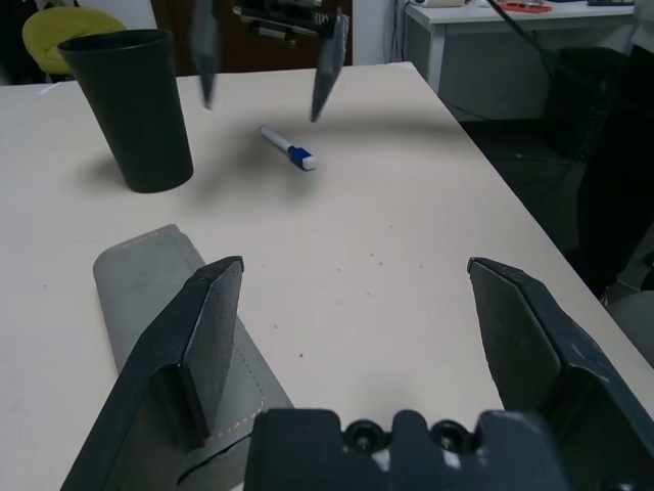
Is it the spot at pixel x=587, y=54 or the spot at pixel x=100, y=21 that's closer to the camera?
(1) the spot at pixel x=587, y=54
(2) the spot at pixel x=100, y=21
(2) the spot at pixel x=100, y=21
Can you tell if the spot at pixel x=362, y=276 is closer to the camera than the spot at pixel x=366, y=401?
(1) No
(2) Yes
(1) No
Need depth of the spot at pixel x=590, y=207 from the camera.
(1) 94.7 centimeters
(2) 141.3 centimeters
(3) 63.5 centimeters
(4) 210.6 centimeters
(1) 94.7 centimeters
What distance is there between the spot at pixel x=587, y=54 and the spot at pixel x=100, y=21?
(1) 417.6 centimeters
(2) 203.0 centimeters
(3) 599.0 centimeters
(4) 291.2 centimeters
(2) 203.0 centimeters
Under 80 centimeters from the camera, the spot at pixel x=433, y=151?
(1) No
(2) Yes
(2) Yes
